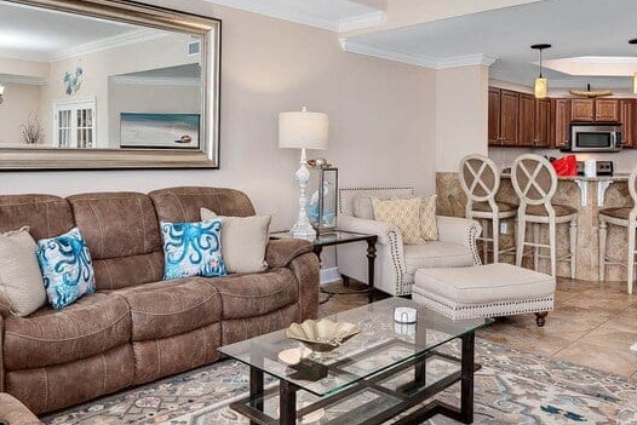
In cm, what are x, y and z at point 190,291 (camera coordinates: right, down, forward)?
(-69, 41, 317)

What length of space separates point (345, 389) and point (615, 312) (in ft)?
10.7

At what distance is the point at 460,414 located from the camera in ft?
8.85

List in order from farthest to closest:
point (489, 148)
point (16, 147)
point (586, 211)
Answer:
point (489, 148)
point (586, 211)
point (16, 147)

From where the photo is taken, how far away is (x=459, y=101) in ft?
20.4

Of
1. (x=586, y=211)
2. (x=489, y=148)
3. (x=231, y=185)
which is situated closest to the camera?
(x=231, y=185)

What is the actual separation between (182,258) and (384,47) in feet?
10.0

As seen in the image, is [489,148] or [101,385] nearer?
[101,385]

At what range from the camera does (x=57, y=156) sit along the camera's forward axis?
137 inches

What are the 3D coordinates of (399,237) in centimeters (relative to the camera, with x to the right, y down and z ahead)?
(62, 17, 440)

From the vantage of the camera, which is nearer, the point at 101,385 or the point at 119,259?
the point at 101,385

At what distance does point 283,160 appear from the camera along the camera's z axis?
4.72 metres

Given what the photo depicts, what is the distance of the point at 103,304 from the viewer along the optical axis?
2858 millimetres

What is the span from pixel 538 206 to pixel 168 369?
3806 mm

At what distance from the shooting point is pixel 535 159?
5.19m

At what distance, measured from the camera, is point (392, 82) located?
577 cm

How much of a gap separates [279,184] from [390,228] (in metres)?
0.98

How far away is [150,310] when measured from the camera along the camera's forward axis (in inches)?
117

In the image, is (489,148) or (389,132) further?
(489,148)

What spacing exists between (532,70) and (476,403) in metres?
5.64

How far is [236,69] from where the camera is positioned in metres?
4.33

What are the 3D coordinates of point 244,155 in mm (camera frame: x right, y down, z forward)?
(-580, -467, 4445)

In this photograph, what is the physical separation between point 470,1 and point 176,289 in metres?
2.82
